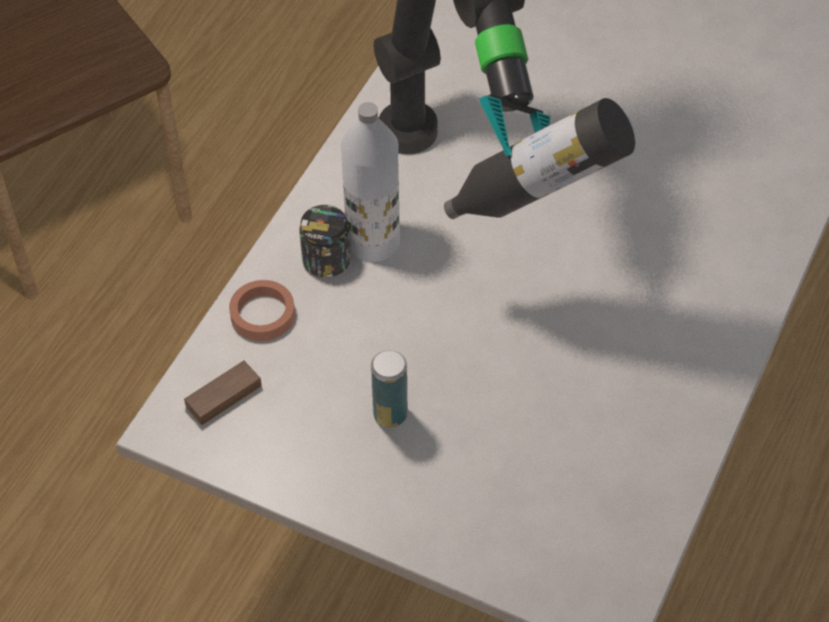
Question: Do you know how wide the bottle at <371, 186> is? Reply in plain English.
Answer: Something like 0.09 m.

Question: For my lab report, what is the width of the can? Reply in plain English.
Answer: That'd be about 0.05 m.

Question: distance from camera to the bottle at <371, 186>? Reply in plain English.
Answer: 2.53 m or so.

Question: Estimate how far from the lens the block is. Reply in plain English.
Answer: That's 2.50 m.

